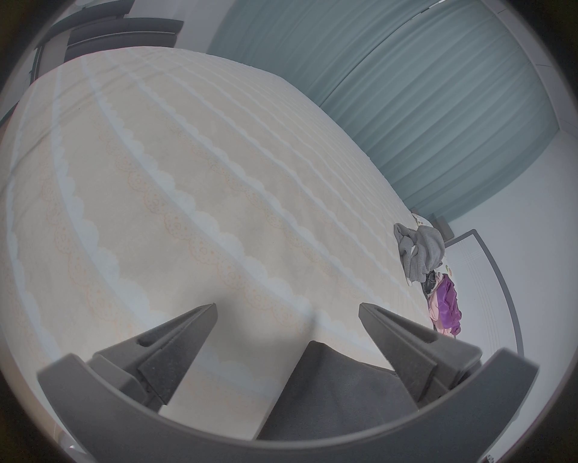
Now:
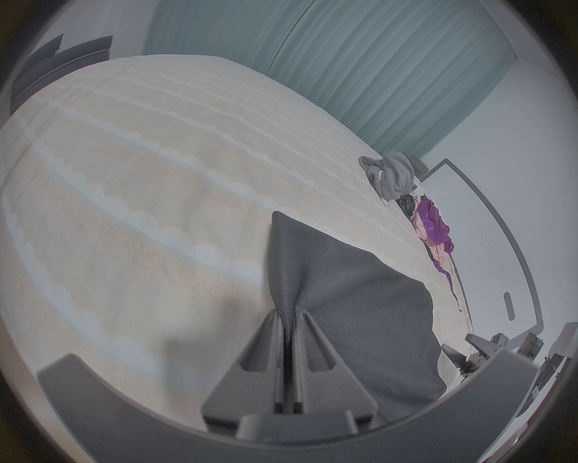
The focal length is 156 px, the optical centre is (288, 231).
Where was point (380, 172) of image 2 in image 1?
[413, 248]
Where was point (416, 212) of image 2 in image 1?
[434, 291]
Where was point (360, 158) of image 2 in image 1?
[396, 225]
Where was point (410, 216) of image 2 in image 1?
[428, 294]
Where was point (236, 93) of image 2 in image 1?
[291, 131]
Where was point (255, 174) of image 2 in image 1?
[296, 265]
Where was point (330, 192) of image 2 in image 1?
[363, 282]
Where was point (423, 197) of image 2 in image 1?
[445, 276]
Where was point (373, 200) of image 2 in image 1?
[399, 283]
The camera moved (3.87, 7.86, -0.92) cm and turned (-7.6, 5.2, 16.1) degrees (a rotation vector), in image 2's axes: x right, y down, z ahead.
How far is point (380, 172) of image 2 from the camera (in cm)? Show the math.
Same point in image 1: (413, 248)
Lens distortion: too large to triangulate
Depth ≈ 40.5 cm
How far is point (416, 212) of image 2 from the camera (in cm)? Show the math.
Same point in image 1: (434, 291)
Lens distortion: too large to triangulate
Depth ≈ 47.6 cm
